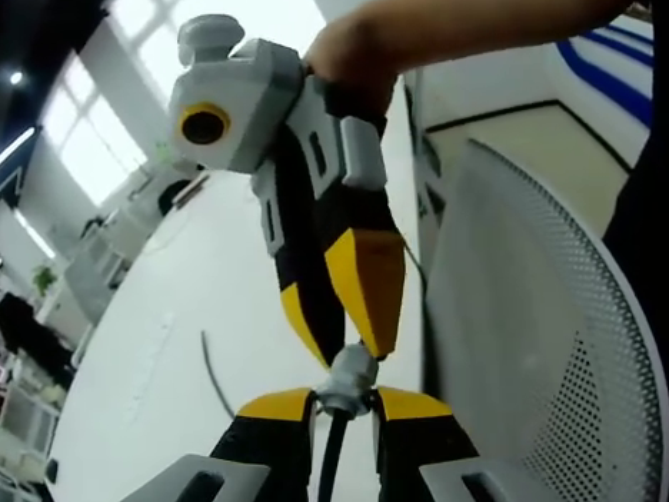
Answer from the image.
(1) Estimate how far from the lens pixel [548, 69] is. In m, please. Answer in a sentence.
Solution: Pixel [548, 69] sits about 1.62m away.
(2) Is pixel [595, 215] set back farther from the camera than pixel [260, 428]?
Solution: yes
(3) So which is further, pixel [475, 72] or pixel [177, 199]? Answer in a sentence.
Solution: Pixel [475, 72] is more distant.
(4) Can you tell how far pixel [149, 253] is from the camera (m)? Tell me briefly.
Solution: Approximately 1.07m.
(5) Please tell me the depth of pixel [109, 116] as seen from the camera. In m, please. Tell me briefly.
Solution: About 2.34m.
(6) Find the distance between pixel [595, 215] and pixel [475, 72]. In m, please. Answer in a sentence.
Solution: I'd say 1.42m.
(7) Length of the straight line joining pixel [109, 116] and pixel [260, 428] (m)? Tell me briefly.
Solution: About 3.61m, straight-line.
